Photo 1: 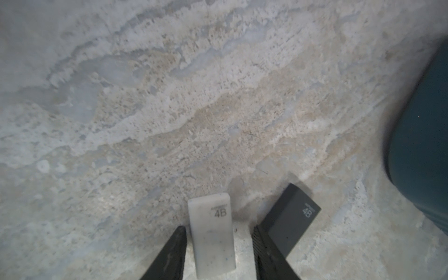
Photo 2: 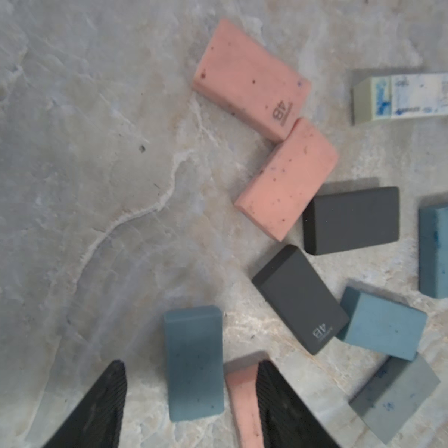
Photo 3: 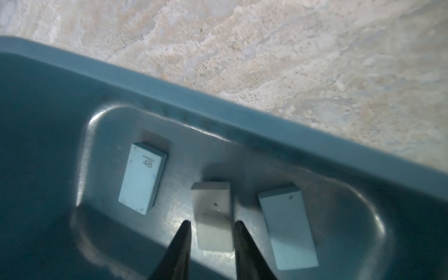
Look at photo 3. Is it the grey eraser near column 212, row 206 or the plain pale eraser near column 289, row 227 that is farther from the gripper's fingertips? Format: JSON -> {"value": "plain pale eraser"}
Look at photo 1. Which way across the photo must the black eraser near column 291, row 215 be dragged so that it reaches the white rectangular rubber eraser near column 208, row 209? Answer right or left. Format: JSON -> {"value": "left"}
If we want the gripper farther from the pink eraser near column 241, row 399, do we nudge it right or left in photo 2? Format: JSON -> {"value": "left"}
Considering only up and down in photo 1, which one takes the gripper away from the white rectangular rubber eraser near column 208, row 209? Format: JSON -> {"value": "down"}
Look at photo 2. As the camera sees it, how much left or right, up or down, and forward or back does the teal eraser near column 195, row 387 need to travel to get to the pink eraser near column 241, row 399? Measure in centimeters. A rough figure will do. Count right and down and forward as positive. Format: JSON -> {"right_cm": 2, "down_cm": 1, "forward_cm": 0}
